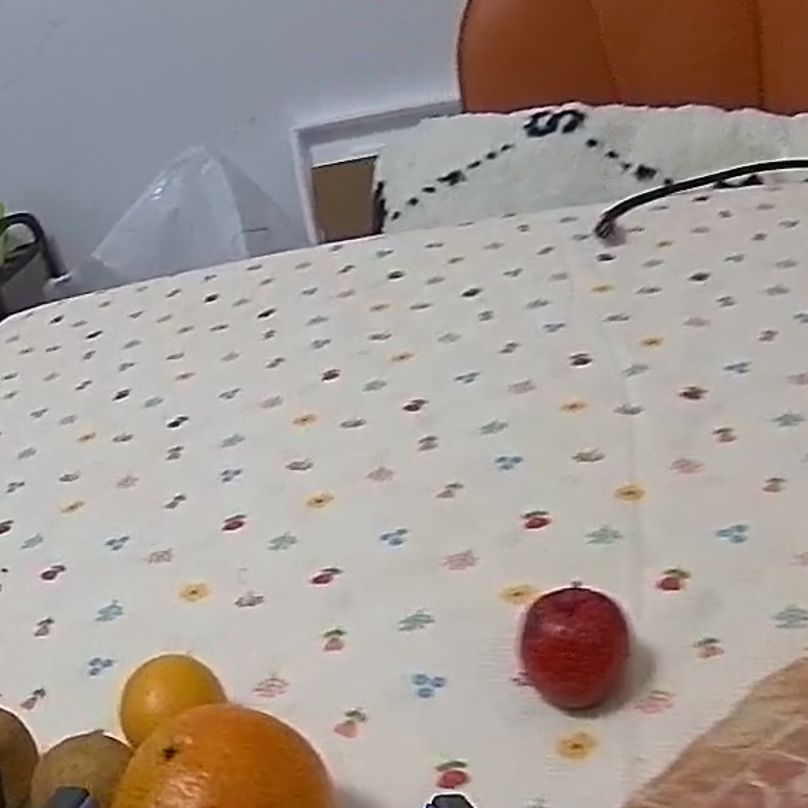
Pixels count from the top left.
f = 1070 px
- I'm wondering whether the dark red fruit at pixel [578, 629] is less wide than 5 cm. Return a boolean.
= true
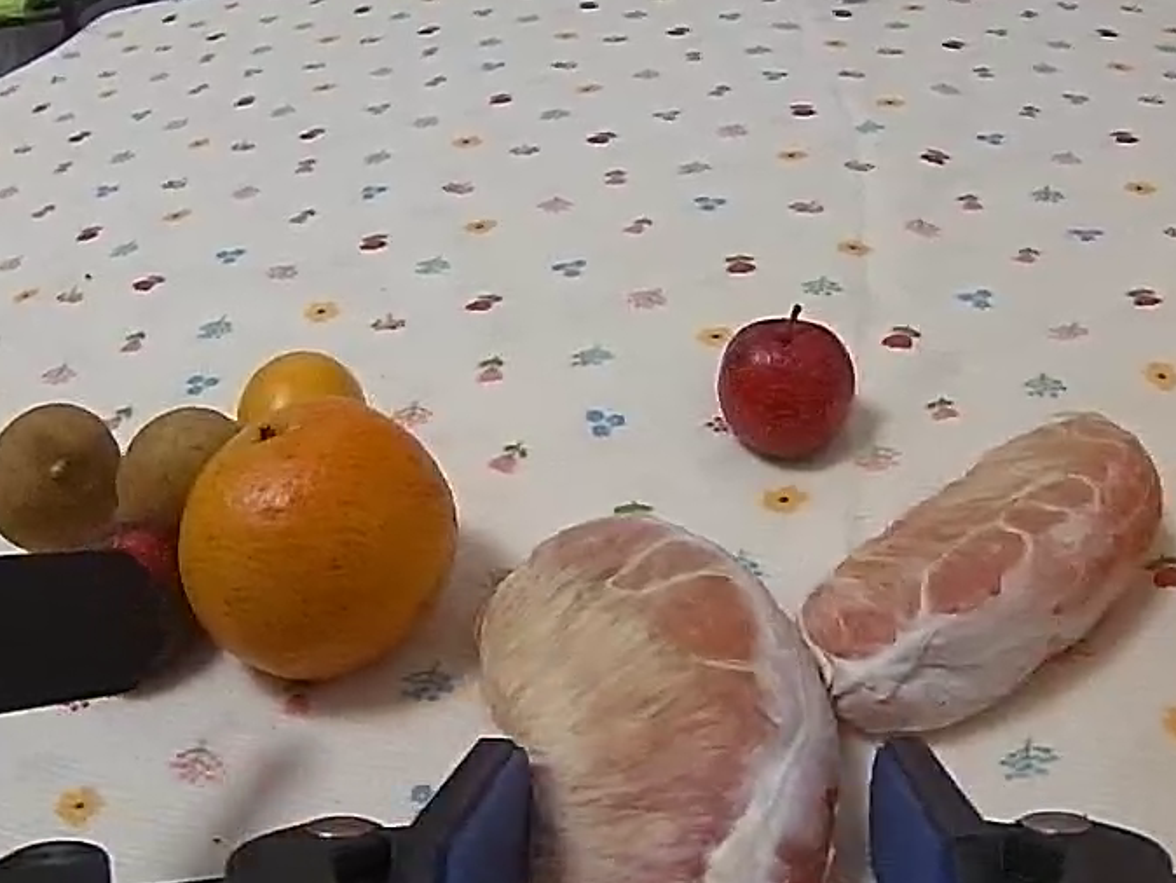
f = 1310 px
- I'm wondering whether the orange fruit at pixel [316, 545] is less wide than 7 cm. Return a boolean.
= true
